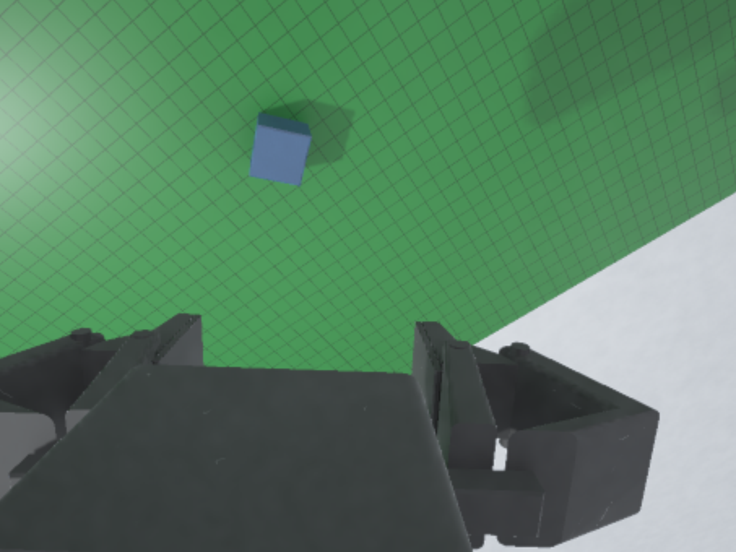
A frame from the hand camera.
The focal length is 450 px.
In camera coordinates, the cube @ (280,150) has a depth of 227 millimeters.
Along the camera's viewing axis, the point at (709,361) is 1790 millimeters out.
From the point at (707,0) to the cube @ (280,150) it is 252 millimeters.
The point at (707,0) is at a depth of 257 millimeters.
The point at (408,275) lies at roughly 321 millimeters from the camera.
